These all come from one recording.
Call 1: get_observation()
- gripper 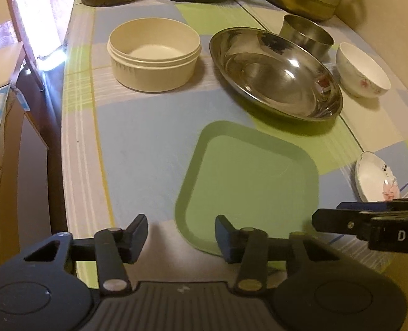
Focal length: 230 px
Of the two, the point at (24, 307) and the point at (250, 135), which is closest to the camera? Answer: The point at (24, 307) is in front.
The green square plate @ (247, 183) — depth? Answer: 22.8 centimetres.
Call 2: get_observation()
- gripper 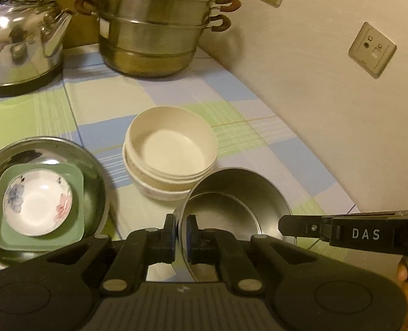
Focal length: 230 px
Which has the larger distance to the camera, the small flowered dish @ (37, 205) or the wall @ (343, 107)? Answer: My answer is the wall.
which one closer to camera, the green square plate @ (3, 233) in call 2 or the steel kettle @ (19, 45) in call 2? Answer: I'd say the green square plate.
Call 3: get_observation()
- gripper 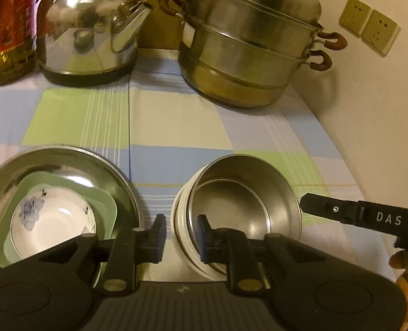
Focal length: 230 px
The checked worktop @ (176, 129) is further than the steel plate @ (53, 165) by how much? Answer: I'd say 12.9 centimetres.
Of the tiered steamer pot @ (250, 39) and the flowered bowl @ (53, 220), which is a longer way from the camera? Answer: The tiered steamer pot sits farther back.
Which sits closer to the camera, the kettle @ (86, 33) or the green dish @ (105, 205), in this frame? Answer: The green dish is closest.
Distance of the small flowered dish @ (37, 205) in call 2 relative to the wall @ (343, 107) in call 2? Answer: I get 60.2 centimetres.
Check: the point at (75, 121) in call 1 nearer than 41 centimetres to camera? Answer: Yep.
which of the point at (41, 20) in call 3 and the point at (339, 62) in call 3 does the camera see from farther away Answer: The point at (339, 62) in call 3 is farther.
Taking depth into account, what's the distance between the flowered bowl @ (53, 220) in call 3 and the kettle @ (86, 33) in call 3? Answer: That's roughly 31.4 centimetres.
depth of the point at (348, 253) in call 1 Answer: It's 21.0 centimetres away.
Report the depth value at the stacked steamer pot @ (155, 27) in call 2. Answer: About 40.3 centimetres from the camera.
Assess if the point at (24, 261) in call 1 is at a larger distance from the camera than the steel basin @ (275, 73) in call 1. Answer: Nope.
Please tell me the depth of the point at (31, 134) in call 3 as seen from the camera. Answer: Roughly 28.8 centimetres.
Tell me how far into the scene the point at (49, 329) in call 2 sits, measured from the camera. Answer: Around 3.4 centimetres.
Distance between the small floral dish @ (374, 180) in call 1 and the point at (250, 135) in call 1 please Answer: About 20.7 centimetres.
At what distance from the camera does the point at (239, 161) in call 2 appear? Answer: Maybe 42.9 centimetres.
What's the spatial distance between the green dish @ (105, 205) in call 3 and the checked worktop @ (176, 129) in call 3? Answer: They're about 18.1 centimetres apart.
